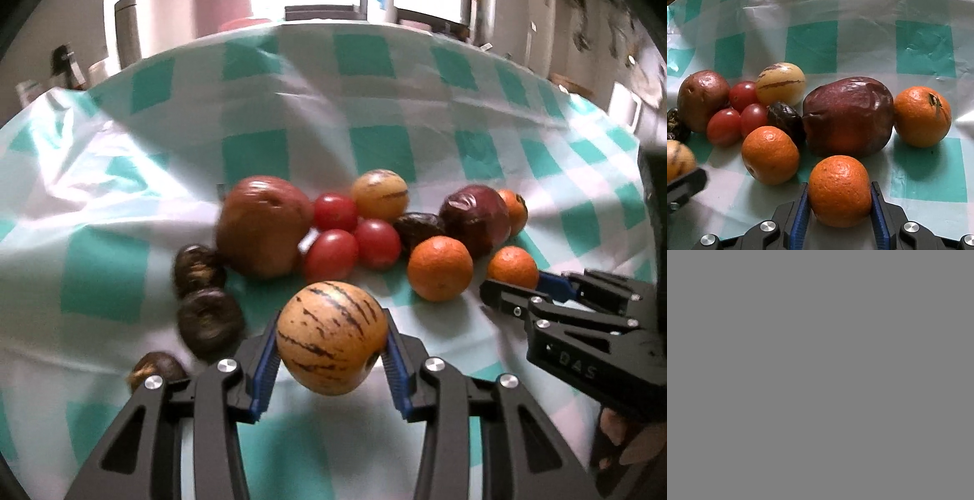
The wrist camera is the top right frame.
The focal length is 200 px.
Q: depth from camera for the large wrinkled dark-red apple seen at (850,117)
(in millimetres)
A: 117 millimeters
Q: Give me the depth of the reddish-brown round fruit seen at (703,100). (in millimetres)
A: 168 millimeters
Q: Range to the small orange tangerine seen at (840,190)? (in millimetres)
A: 93 millimeters
Q: How far does the crinkled teal-and-white checked plastic cloth seen at (930,53) lie from the point of view of this shot? (in millimetres)
A: 158 millimeters
Q: Seen from the camera, which is farther off, the surface at (687,141) or the surface at (813,98)?
A: the surface at (687,141)
Q: Find the distance between the dark brown date-like fruit seen at (786,120) and the camera. (in millimetres)
A: 142 millimeters
Q: How far is the surface at (712,89) from me, looking through this camera? (in millimetres)
A: 172 millimeters
Q: Depth to the surface at (697,181), please. (in millimetres)
A: 123 millimeters
